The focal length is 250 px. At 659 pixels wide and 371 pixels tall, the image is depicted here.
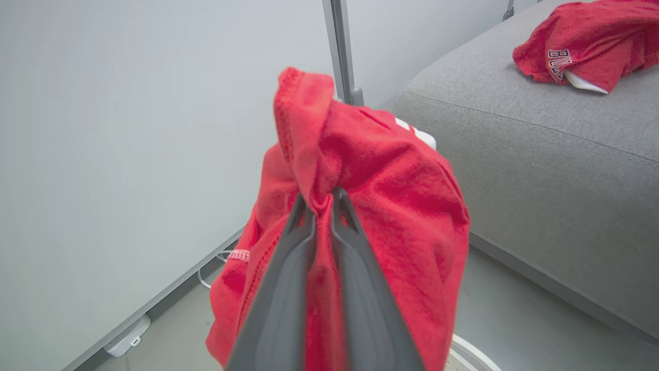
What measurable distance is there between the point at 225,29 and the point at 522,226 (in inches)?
23.03

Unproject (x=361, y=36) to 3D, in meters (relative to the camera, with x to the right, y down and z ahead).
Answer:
(0.083, -0.373, 0.664)

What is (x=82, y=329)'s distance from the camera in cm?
45.5

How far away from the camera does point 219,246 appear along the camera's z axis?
23.97 inches

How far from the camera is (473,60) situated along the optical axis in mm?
447

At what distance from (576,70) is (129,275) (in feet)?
2.65

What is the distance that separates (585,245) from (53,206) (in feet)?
2.49

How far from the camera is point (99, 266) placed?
1.444ft

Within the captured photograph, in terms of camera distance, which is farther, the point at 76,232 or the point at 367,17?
the point at 367,17

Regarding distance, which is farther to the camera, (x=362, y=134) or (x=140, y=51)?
(x=140, y=51)

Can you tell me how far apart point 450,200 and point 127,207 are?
1.747ft

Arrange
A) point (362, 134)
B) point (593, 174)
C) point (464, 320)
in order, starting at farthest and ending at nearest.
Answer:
1. point (464, 320)
2. point (593, 174)
3. point (362, 134)

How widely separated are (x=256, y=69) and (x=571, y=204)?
554 mm

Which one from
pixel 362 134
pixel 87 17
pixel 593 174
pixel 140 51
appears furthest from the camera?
pixel 140 51

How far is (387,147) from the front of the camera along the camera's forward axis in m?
0.10

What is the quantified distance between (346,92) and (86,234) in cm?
65.5

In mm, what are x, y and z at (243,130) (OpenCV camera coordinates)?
(-185, -101, 539)

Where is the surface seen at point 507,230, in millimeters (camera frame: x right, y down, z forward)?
(282, 85, 394)

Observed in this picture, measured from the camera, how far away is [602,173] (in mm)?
272

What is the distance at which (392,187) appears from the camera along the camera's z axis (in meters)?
0.10

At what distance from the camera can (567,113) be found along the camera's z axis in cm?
30.5

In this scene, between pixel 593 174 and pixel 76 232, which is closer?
pixel 593 174

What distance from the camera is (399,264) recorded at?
0.280 feet
